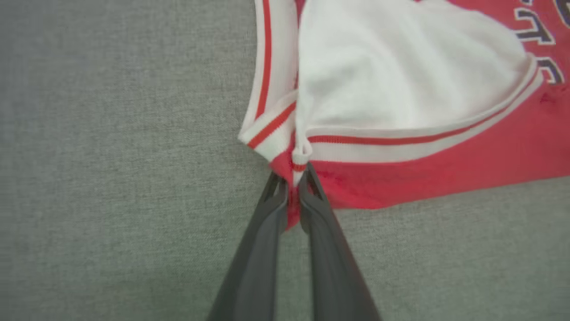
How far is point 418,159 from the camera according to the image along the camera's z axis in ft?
0.36

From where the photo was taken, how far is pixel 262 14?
121mm

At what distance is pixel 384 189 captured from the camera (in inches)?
4.40

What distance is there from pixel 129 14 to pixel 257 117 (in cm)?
9.6

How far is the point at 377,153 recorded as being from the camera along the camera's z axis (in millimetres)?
109

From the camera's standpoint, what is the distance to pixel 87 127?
0.11m

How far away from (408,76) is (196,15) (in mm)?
121

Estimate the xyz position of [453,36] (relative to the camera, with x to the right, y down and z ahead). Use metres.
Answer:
(0.093, -0.064, 0.116)

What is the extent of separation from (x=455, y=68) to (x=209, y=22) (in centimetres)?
13.8

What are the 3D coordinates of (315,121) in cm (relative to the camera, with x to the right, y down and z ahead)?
(1.6, -1.5, 10.8)

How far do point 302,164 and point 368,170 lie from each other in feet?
0.12

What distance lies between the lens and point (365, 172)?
10.9 cm

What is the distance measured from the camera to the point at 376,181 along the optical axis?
0.11m

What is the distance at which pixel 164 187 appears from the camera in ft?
0.35

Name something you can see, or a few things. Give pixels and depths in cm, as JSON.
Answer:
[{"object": "garment", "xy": [400, 89], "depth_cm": 11.4}]
